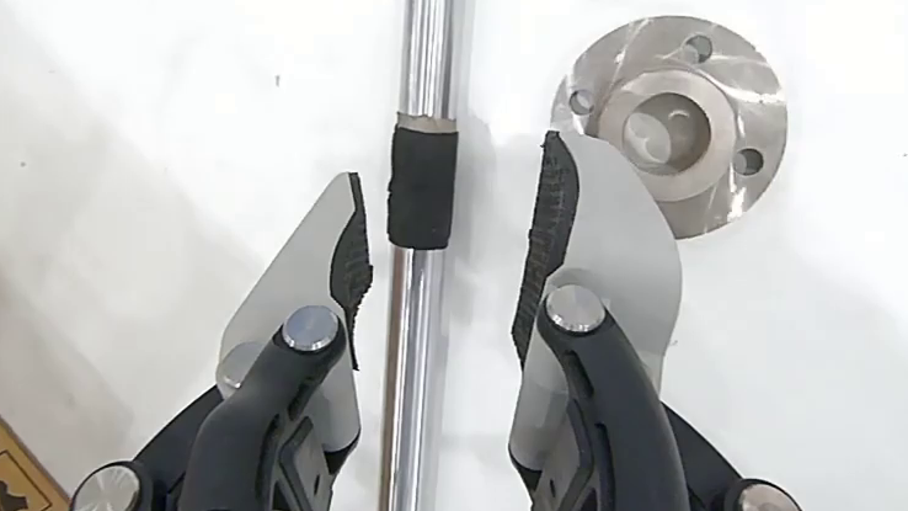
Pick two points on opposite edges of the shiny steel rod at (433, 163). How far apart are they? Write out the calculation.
Actual size ~ 1.7 cm
Edge pixels: (393, 160), (455, 165)
Size in pixels = sqrt((455 - 393)**2 + (165 - 160)**2) = 62 px
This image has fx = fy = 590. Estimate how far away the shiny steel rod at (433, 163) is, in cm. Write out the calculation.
Distance = focal length * actual size / size in pixels = 590 * 1.7 / 62 = 16.2 cm
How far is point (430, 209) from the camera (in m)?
0.161
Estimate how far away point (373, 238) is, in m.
0.184
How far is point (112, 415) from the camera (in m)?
0.232
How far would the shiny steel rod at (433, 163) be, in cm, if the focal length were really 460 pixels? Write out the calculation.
Distance = focal length * actual size / size in pixels = 460 * 1.7 / 62 = 12.6 cm
